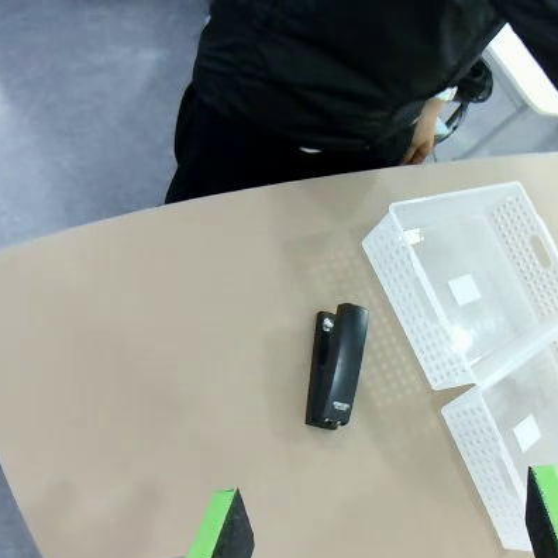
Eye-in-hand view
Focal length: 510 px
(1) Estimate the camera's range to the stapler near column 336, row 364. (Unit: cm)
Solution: ~46.2 cm
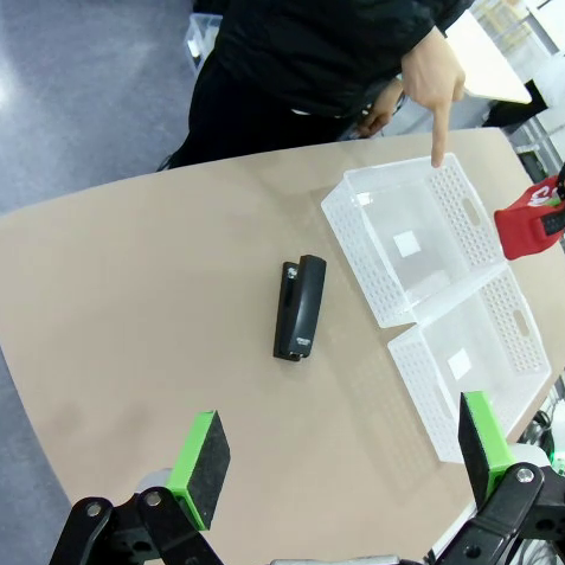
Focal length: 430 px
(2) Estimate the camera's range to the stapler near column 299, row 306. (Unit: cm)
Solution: ~46.2 cm
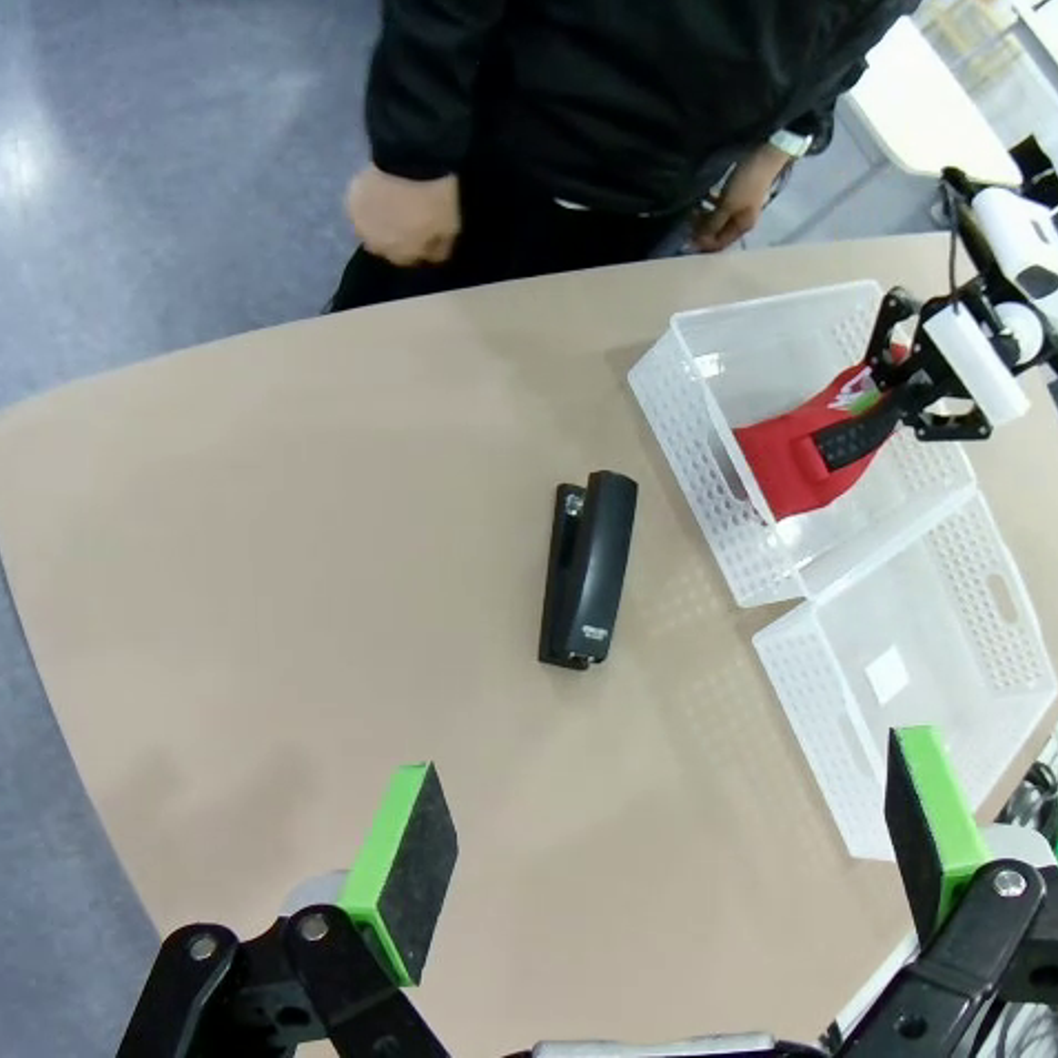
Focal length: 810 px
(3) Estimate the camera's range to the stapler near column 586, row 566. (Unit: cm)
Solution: ~46.2 cm
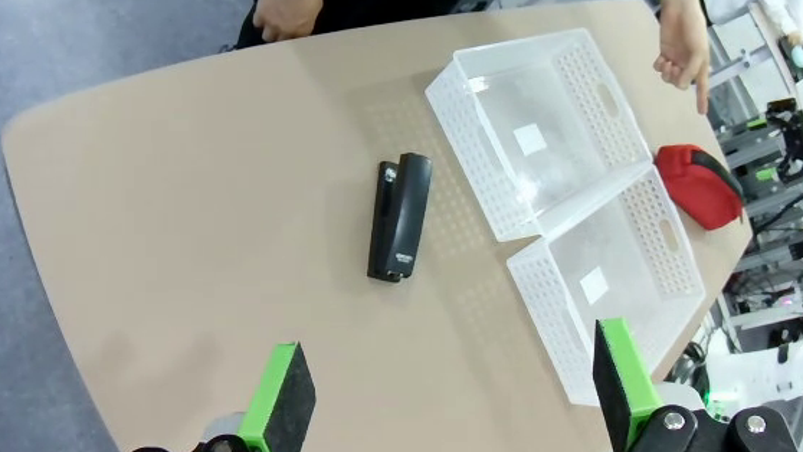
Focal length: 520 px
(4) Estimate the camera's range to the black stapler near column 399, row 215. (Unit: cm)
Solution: ~46.1 cm
